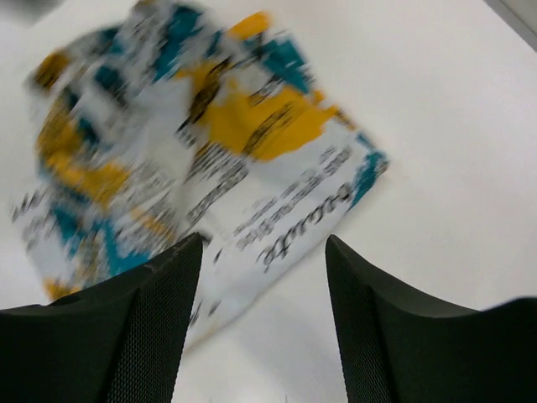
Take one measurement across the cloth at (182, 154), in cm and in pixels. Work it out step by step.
Real size: about 33.2 cm
Edges: (37, 270), (304, 58)
Apparent size = sqrt((304 - 37)^2 + (270 - 58)^2) = 341 px
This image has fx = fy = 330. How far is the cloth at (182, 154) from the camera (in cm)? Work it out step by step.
Depth = focal length * real size / apparent size = 330 * 33.2 / 341 = 32.1 cm
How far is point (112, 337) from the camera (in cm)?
6.8
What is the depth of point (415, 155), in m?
0.34
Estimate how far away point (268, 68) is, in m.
0.32
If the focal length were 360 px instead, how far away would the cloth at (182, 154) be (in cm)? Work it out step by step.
Depth = focal length * real size / apparent size = 360 * 33.2 / 341 = 35.0 cm
